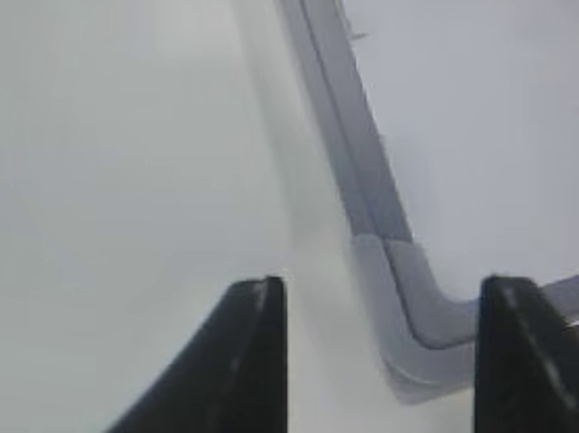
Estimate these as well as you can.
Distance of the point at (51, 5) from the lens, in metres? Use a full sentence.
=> Looking through the camera, the point at (51, 5) is about 0.355 metres away.
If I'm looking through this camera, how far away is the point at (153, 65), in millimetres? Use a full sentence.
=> The distance from the camera to the point at (153, 65) is 342 millimetres.
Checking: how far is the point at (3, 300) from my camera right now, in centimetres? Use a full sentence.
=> Looking through the camera, the point at (3, 300) is about 32.2 centimetres away.
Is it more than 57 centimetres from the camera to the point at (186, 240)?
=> No
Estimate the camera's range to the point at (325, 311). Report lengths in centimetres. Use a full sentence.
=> In camera coordinates, the point at (325, 311) has a depth of 30.8 centimetres.
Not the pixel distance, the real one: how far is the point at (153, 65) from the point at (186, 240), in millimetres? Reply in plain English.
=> Straight-line distance, the point at (153, 65) to the point at (186, 240): 63 millimetres.
